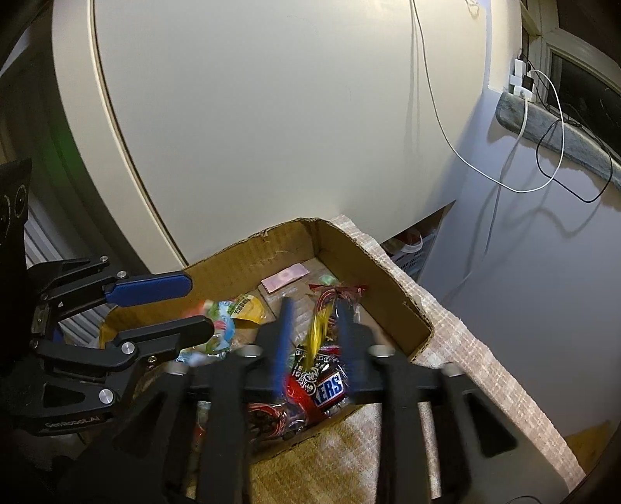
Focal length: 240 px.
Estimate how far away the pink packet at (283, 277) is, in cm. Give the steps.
True span ≈ 5.0 cm
Opposite edges: (265, 287), (305, 267)
Span in the image = √((305 - 265)² + (287 - 267)²) = 45 px
Distance = focal length × true span / span in the image = 240 × 5.0 / 45 = 26.7 cm
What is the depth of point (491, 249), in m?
0.517
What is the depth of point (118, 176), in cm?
15.4
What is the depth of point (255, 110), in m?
0.213
